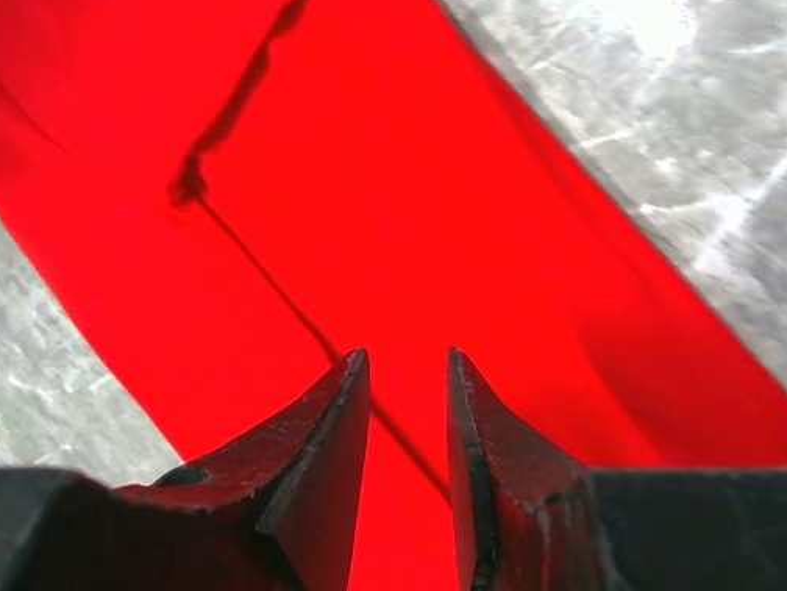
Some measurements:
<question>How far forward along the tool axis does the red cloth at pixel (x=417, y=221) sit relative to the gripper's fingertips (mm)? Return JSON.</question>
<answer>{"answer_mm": 77}</answer>
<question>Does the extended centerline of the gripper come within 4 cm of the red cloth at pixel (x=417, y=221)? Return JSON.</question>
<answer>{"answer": true}</answer>
